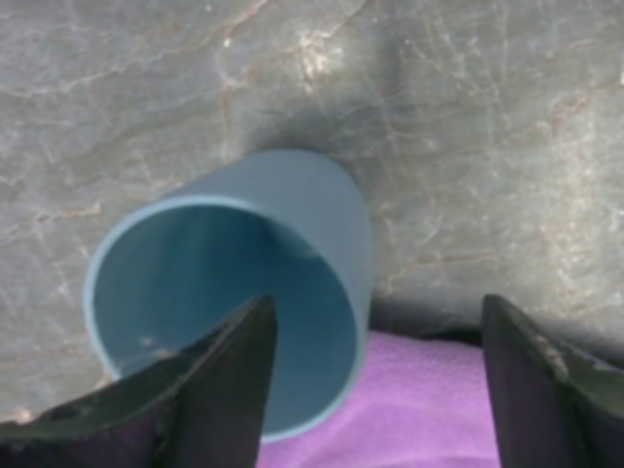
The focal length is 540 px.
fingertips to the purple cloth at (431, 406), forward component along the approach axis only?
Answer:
1.1 centimeters
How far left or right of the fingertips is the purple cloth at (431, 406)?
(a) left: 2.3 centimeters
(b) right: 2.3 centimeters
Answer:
b
